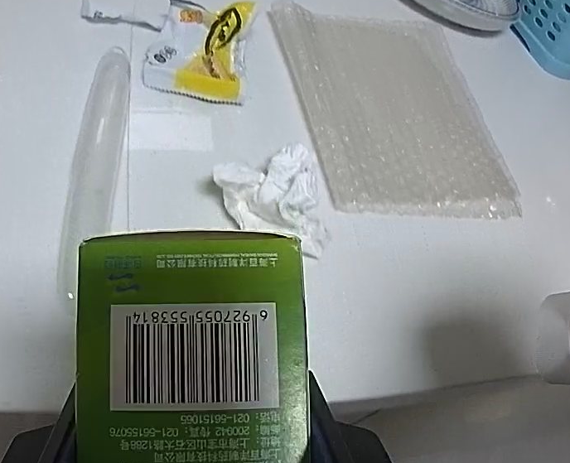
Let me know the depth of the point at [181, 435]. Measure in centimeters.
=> I'd say 8.9 centimeters.
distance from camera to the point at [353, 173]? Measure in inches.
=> It's 13.7 inches away.
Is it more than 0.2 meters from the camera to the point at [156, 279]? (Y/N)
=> N.
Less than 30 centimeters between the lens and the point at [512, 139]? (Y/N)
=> N.
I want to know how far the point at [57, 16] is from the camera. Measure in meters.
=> About 0.372 meters.
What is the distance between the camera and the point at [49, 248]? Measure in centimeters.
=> Depth: 26.0 centimeters.
